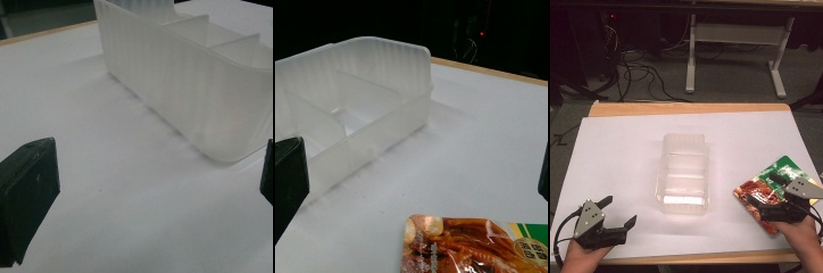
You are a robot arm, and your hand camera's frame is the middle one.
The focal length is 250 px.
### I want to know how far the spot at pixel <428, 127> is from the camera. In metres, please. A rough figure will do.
about 0.32 m

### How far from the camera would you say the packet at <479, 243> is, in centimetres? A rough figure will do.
about 18 cm

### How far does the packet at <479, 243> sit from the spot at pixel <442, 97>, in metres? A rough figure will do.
about 0.25 m

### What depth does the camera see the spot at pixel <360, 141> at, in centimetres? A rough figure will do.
about 24 cm

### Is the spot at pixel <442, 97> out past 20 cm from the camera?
yes

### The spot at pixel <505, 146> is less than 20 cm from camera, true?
no

